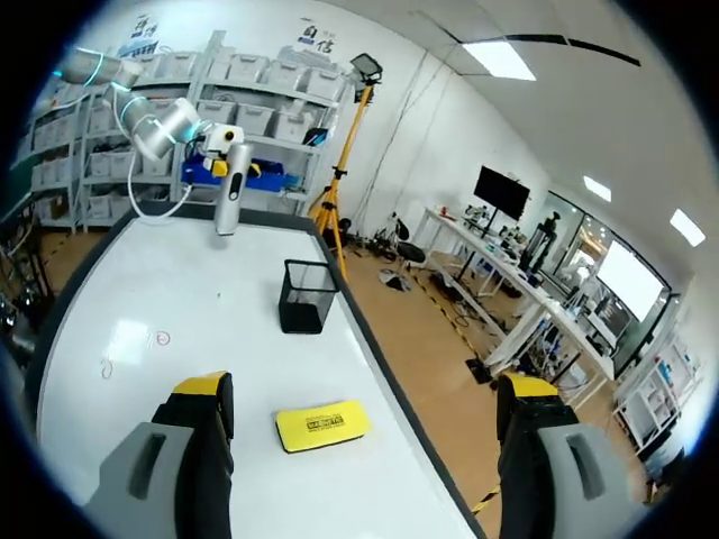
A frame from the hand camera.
Q: Who's closer to the camera, the surface at <454, 100> or the surface at <326, 418>? Tell me briefly.
A: The closer one is the surface at <326, 418>.
Q: Check if the surface at <457, 154> is closer to camera than the yellow eraser near <324, 426>. Write 1 for yes and 0 for no.
A: 0
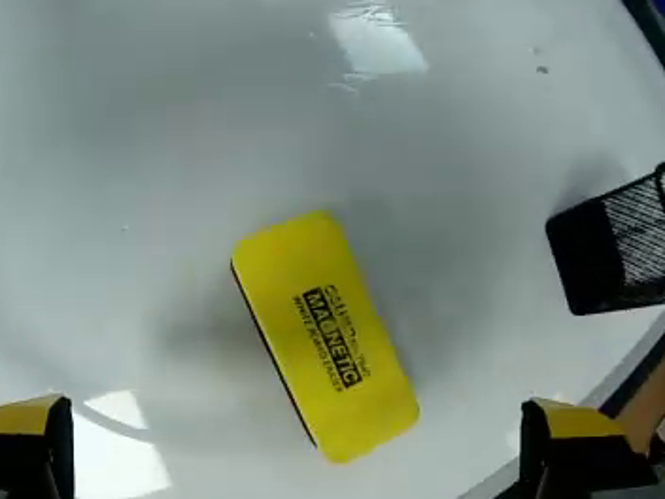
Q: Who's closer to the camera, the eraser near <325, 331> or the surface at <471, 51>? Tell me briefly.
A: The closer one is the eraser near <325, 331>.
